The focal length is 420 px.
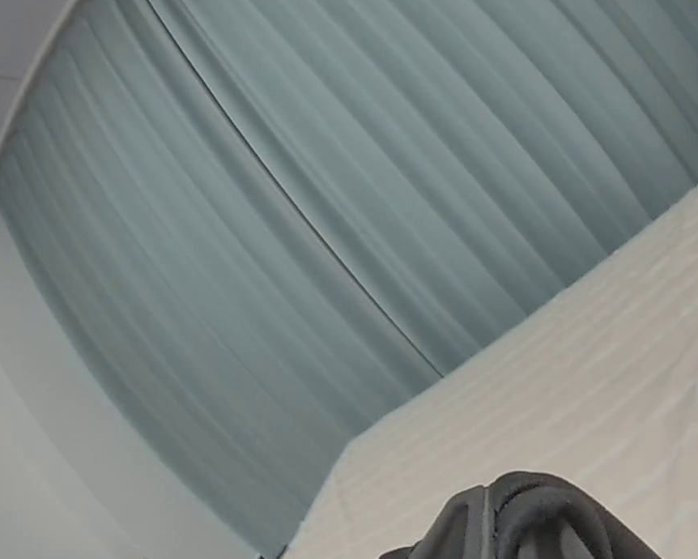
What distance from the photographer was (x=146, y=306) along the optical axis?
6.705ft

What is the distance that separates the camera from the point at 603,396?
51.5 centimetres

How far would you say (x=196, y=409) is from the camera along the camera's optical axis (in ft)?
6.85

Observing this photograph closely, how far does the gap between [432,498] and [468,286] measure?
924 millimetres

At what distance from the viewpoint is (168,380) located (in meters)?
2.11

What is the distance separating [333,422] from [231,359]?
53.2cm

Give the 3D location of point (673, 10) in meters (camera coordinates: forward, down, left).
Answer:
(1.014, -0.987, -1.065)

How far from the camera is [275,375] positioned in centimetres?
186.1

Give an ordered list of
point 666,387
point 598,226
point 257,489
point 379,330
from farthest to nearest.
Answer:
1. point 257,489
2. point 379,330
3. point 598,226
4. point 666,387

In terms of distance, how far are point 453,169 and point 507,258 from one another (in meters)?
0.37

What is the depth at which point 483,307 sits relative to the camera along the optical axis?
1.47 metres

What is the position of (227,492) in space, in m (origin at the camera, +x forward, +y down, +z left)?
(2.185, 1.119, 0.701)

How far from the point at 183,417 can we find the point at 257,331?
0.73m

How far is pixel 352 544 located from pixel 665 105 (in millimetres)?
1594

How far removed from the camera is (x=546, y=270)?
53.26 inches

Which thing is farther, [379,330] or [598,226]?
[379,330]

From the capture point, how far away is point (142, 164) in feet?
6.16

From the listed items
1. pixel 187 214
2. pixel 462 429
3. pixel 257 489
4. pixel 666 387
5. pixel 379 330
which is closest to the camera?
pixel 666 387

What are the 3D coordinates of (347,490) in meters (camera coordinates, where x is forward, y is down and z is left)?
(1.034, 0.536, 0.026)

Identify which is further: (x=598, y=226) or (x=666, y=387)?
(x=598, y=226)

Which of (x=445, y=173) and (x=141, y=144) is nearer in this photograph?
(x=445, y=173)

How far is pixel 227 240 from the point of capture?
1.78 meters

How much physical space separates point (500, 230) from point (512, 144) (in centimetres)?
30.1
